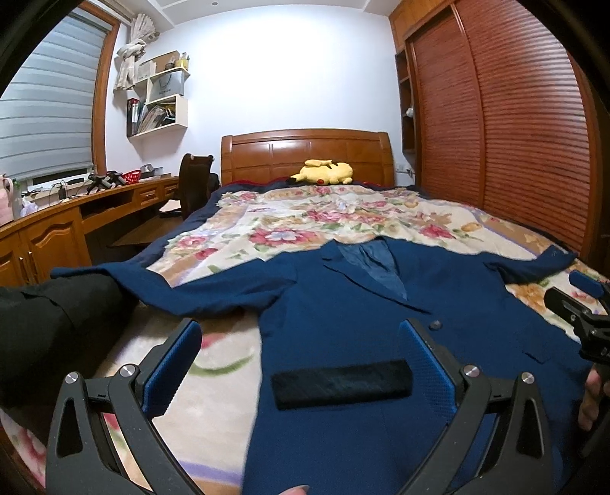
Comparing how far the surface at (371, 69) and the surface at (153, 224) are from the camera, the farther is the surface at (371, 69).
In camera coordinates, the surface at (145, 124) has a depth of 1.45 meters.
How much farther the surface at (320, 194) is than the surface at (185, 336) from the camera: 1.33 meters.
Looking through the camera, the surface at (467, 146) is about 0.94 meters away.
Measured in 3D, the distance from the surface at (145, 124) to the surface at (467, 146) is 2.33 meters.
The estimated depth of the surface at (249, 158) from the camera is 1.71 meters.
